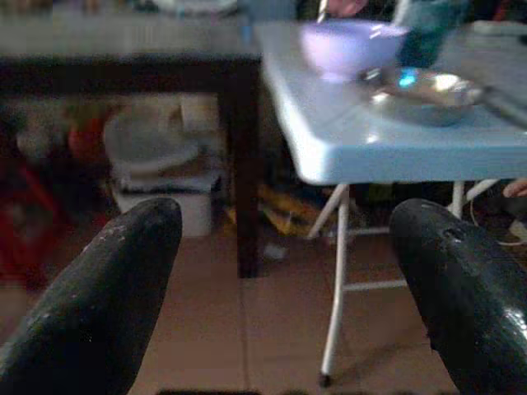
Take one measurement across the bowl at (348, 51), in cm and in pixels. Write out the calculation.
Physical size ≈ 12.1 cm
Endpoints: (303, 51), (398, 51)
Size in the image = 398 - 303 = 95 px
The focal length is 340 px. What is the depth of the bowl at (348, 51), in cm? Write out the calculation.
Distance from the camera = focal length * physical size / size in the image = 340 * 12.1 / 95 = 43.3 cm
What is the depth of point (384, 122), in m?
0.34
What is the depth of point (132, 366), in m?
0.07
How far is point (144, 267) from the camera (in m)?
0.07
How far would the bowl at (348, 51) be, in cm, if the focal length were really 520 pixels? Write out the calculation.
Distance from the camera = focal length * physical size / size in the image = 520 * 12.1 / 95 = 66.2 cm
